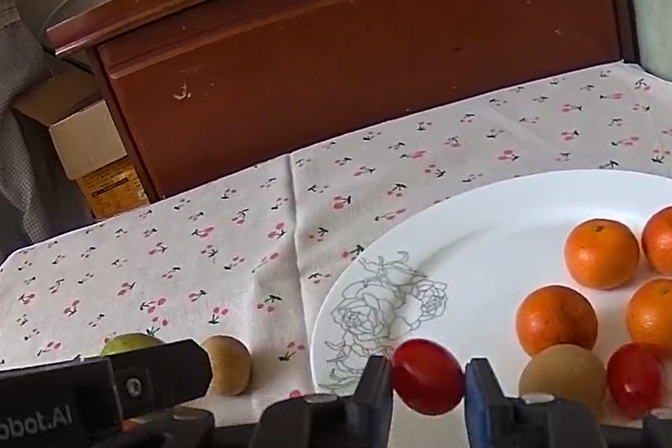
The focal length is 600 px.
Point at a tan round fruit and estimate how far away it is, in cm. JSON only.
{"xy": [564, 370], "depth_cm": 19.2}
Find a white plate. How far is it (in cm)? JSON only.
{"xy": [453, 272], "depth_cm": 29.2}
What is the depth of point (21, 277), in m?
0.412
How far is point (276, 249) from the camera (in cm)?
34.6
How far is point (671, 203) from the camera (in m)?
0.283
